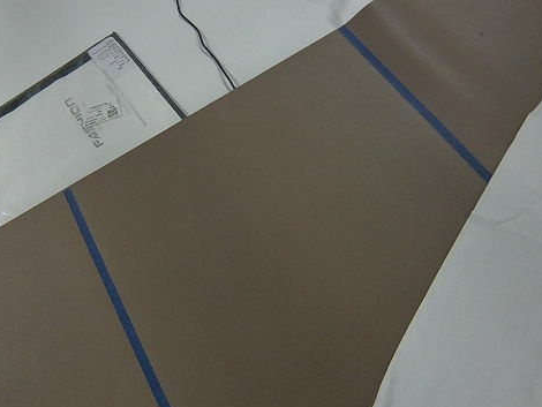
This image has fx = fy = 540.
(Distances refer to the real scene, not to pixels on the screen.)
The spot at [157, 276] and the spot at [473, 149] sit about 14.4 in from each other.
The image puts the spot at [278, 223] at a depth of 23.0 in.
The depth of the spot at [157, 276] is 22.6 in.
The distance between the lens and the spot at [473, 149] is 23.2 in.
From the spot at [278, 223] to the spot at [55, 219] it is 10.5 in.
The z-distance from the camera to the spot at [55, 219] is 24.5 in.
